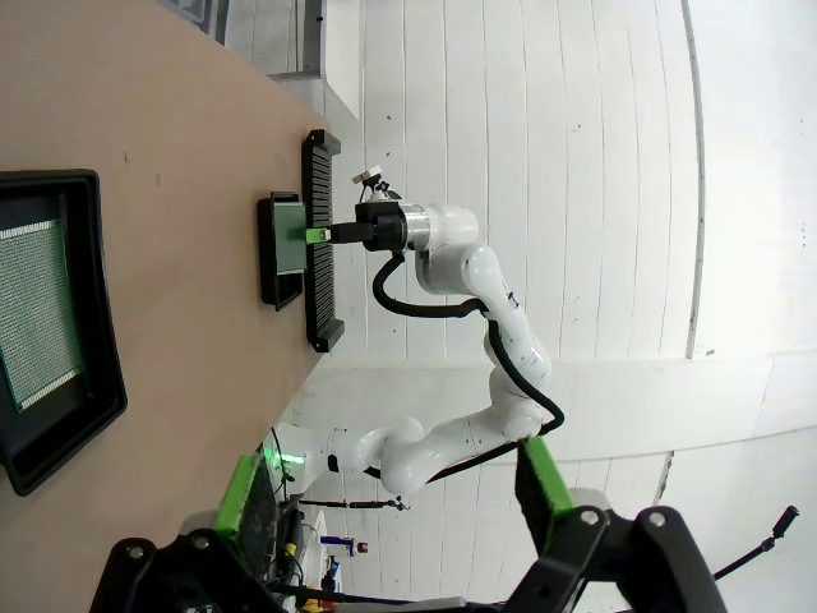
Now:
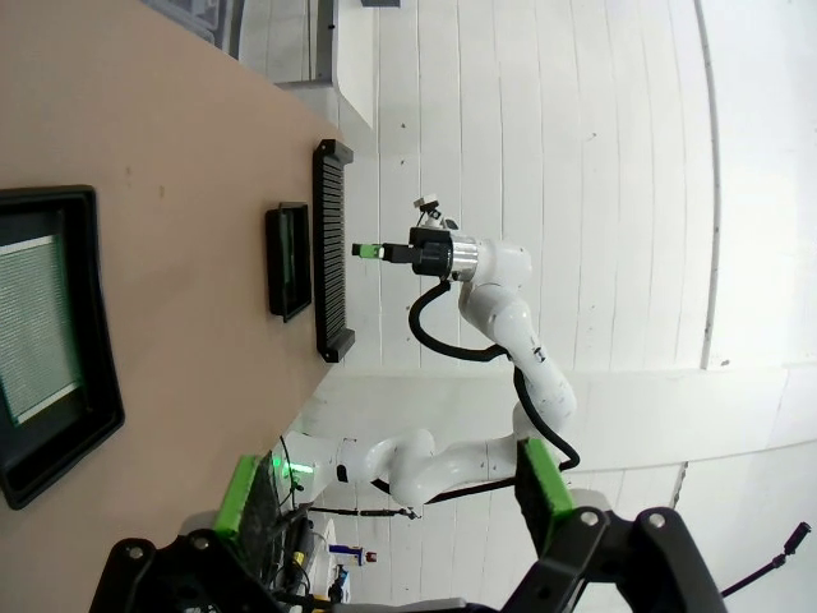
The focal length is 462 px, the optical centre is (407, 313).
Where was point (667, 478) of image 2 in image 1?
[653, 467]
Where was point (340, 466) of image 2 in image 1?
[331, 456]
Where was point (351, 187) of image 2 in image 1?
[338, 177]
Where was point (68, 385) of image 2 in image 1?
[69, 371]
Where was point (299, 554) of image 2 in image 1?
[291, 546]
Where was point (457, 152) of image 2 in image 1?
[443, 144]
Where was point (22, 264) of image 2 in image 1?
[23, 249]
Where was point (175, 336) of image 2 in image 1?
[172, 323]
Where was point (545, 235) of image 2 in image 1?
[530, 226]
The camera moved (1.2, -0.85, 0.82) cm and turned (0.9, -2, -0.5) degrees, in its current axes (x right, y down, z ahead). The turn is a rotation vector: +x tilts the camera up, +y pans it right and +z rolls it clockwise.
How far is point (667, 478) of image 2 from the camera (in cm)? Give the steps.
In image 1: (653, 467)
Lens distortion: too large to triangulate
Estimated depth ≈ 216.4 cm
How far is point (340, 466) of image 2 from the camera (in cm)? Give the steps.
In image 1: (331, 456)
Lens distortion: small
Corrected for the turn = (331, 456) rotated by (-0.9, 2, 0.5) degrees = (346, 463)
Disparity in x = 346 − 340 = 6 px, too small to triangulate
Estimated depth ≈ 111.3 cm
